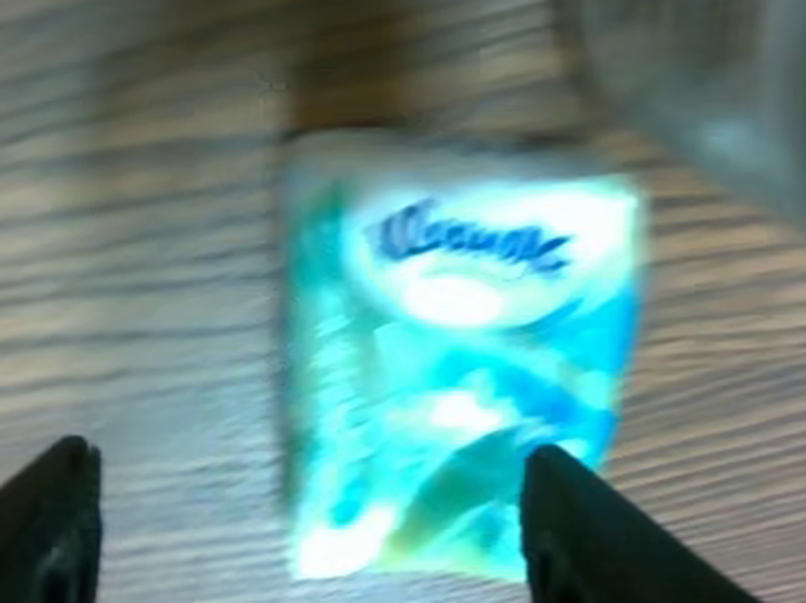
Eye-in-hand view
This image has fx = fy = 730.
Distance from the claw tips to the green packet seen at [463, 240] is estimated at 0.038 m.
